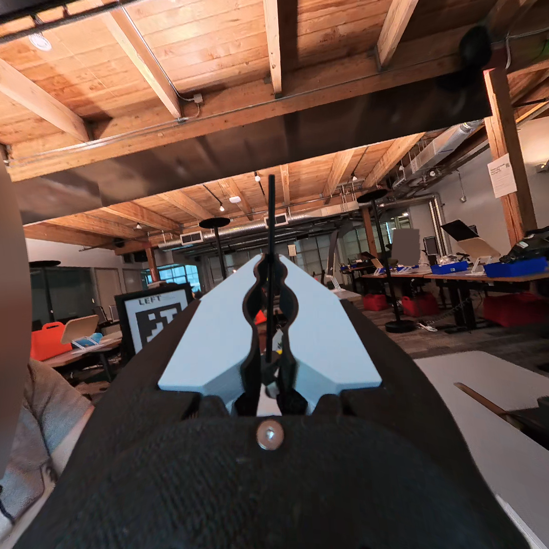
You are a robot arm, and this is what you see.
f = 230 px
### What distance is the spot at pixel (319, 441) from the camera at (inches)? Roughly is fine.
about 2 in

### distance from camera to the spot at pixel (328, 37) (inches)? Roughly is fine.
about 97 in

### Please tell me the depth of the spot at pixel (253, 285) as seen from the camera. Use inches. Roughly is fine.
about 4 in

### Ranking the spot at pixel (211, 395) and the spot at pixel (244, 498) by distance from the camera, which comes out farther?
the spot at pixel (211, 395)

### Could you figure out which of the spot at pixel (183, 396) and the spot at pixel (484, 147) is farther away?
the spot at pixel (484, 147)

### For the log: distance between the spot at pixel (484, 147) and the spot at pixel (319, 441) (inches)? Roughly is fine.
about 272 in

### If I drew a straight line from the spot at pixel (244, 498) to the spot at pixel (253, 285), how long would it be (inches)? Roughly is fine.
about 3 in

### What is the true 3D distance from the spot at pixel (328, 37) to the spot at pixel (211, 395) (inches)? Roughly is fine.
about 140 in

